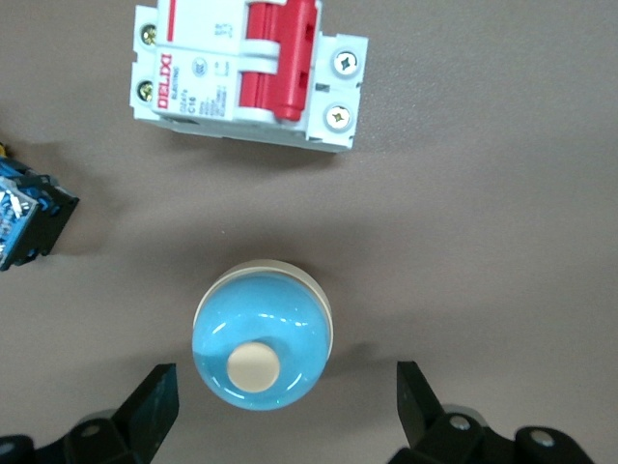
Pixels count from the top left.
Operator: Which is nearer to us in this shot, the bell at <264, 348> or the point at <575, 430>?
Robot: the bell at <264, 348>
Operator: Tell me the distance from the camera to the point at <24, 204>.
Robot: 14.4 centimetres
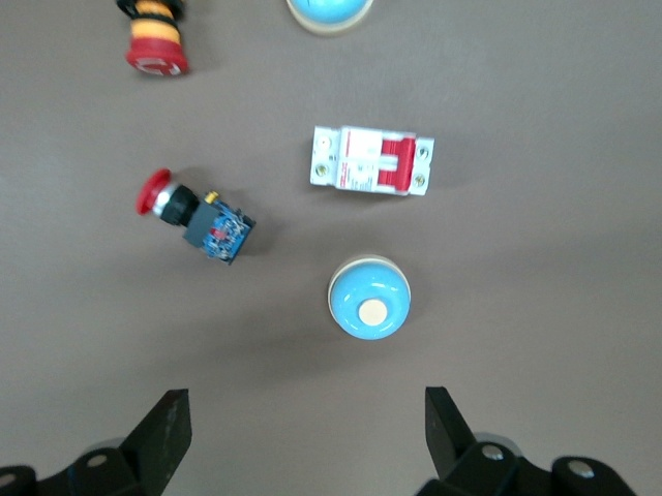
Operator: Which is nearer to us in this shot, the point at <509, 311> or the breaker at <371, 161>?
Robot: the breaker at <371, 161>
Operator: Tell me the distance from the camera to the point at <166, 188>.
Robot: 27.4 centimetres
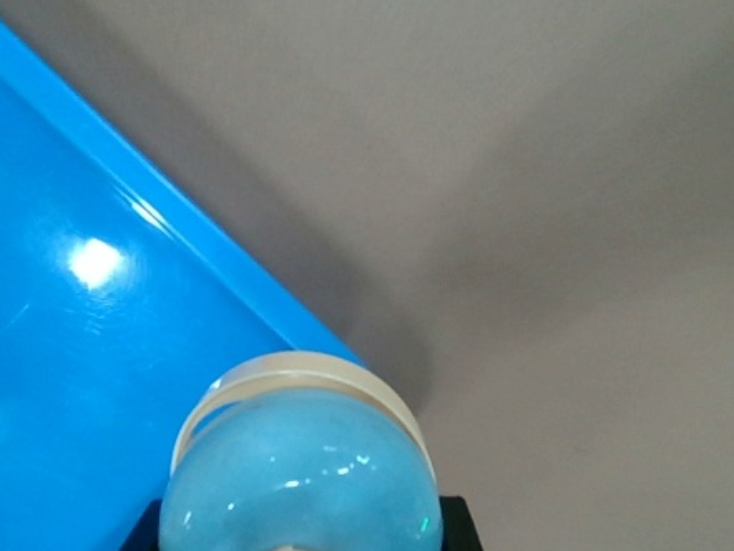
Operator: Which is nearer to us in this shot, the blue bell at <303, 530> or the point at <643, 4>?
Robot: the blue bell at <303, 530>
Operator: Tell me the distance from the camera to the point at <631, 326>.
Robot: 24.9 centimetres
